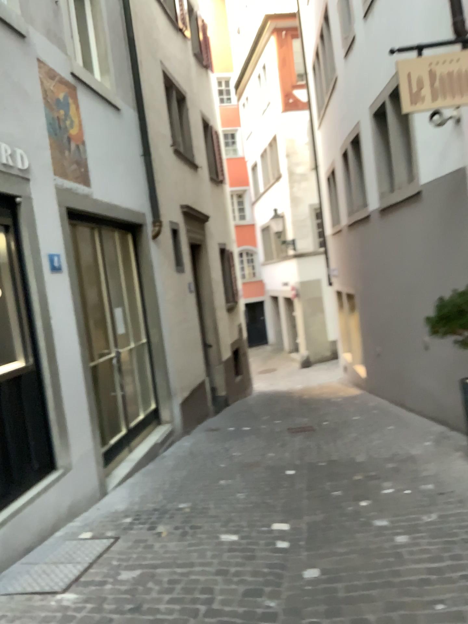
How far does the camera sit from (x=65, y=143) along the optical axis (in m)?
4.55

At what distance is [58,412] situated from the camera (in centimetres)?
398

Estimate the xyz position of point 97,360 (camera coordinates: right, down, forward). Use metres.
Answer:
(-1.21, 0.50, 4.69)

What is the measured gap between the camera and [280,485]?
14.0 ft

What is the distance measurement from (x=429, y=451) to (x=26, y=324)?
3598 mm

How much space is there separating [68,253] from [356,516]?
9.86ft

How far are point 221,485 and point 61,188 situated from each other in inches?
112

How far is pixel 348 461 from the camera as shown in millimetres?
4734

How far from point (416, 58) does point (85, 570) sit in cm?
416

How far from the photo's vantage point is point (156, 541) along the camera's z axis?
3.33 metres

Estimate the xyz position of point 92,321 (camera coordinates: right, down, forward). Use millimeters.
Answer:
(-1278, 151, 4766)

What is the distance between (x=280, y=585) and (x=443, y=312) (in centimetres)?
256

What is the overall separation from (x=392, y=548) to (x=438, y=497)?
0.84 meters

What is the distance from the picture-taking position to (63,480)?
387 centimetres

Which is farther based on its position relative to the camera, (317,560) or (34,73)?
(34,73)

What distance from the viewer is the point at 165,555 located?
3.10 meters

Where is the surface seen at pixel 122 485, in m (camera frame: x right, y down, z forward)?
(-1.00, 1.62, 4.71)

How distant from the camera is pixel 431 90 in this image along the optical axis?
3926 mm

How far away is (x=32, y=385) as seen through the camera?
3740 mm
